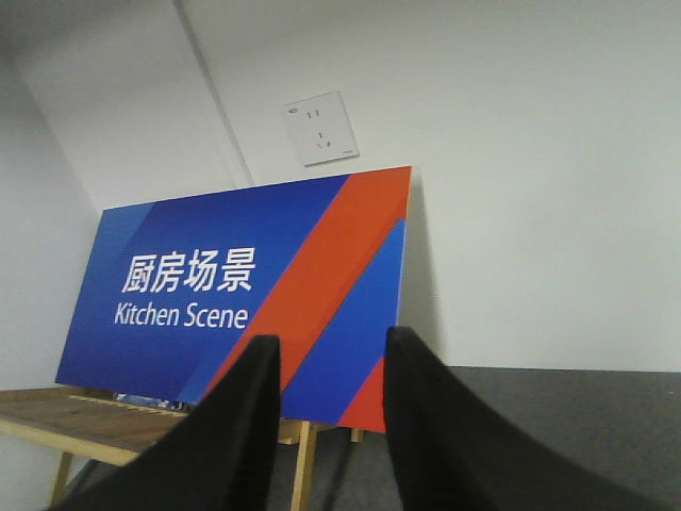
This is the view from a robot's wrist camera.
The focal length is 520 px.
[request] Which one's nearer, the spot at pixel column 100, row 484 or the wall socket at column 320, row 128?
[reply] the spot at pixel column 100, row 484
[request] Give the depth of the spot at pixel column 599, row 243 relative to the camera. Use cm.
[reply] about 61 cm
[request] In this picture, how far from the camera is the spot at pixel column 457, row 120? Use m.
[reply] about 0.62 m
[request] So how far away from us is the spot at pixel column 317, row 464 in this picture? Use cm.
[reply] about 70 cm
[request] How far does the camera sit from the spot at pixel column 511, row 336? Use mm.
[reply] about 716 mm
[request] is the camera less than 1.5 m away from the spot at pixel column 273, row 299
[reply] yep
